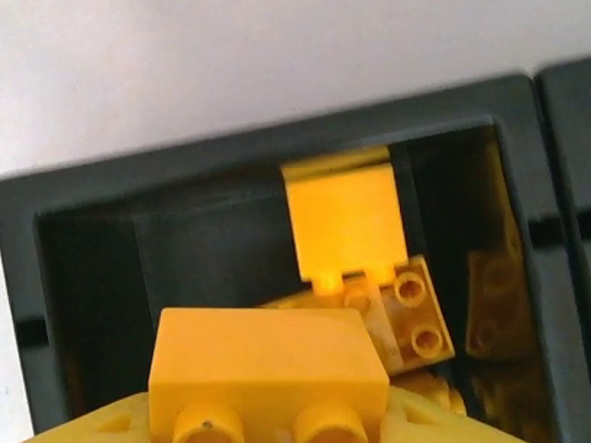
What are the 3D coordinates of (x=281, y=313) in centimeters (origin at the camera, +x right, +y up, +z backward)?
(-0.2, -1.5, -9.0)

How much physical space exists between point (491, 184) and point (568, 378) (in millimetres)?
44

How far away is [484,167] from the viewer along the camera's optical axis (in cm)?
13.4

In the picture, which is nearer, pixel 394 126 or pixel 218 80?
pixel 394 126

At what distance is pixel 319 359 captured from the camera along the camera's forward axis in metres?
0.078

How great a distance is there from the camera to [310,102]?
7.86 inches

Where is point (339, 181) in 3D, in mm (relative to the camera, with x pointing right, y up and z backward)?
(12, 11, -163)

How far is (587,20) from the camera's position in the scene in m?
0.201

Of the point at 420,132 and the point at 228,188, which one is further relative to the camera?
the point at 228,188

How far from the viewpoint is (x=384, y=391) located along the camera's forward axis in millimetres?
76

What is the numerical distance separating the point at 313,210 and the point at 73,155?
94 millimetres

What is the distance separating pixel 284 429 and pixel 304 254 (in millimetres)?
90

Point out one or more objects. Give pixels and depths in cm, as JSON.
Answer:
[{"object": "single yellow lego", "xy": [270, 395], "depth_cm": 7.3}]

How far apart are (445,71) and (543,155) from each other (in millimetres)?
87

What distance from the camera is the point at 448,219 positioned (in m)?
0.169

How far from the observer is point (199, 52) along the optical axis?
19.9cm

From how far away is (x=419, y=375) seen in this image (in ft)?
0.572

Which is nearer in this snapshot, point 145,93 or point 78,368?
point 78,368
